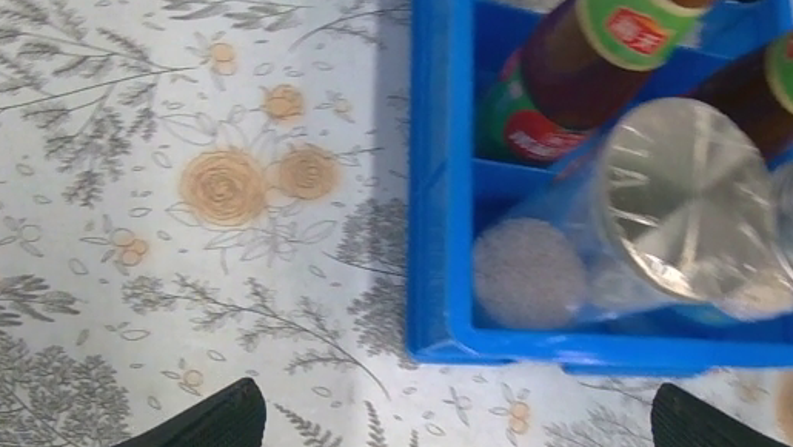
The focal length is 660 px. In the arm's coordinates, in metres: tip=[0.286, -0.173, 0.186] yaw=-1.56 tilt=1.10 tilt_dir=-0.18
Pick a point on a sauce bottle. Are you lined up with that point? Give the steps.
Sauce bottle: at (582, 65)
Spot straight below the gripper: (336, 418)
Offset right in the image ≈ 0.073 m
Offset up in the image ≈ 0.134 m
Image right, in the arm's axes = (cos(yaw), sin(yaw)) = (cos(-1.56), sin(-1.56)) = (0.011, -1.000)
Image up, in the arm's axes = (-sin(yaw), cos(yaw)) = (1.000, 0.011)
Move = offset right * image right + offset up * image up = 0.073 * (0.011, -1.000) + 0.134 * (1.000, 0.011) = (0.135, -0.072) m
Target = tip + move = (0.286, -0.173) + (0.135, -0.072) = (0.421, -0.245) m
Distance to move = sqrt(0.135^2 + (-0.072)^2) = 0.153 m
Lined up (within 0.02 m)? 0.153 >= 0.02, so no
